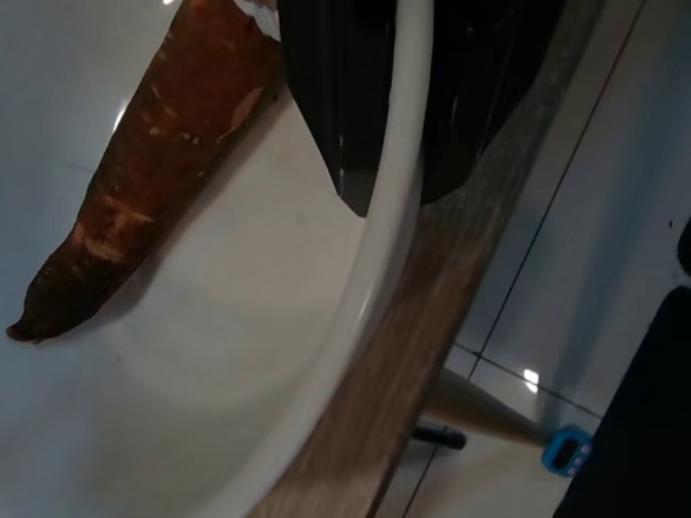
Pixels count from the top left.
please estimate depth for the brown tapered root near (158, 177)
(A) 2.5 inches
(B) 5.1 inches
B
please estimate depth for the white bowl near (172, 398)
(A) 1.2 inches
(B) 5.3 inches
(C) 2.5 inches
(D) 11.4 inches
B
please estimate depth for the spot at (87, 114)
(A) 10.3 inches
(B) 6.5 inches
B
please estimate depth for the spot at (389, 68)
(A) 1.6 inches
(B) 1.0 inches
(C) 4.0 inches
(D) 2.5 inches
D
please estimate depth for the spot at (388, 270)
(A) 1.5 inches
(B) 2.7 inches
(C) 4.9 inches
B
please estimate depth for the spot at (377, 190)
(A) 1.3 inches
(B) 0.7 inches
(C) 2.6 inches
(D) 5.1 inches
C
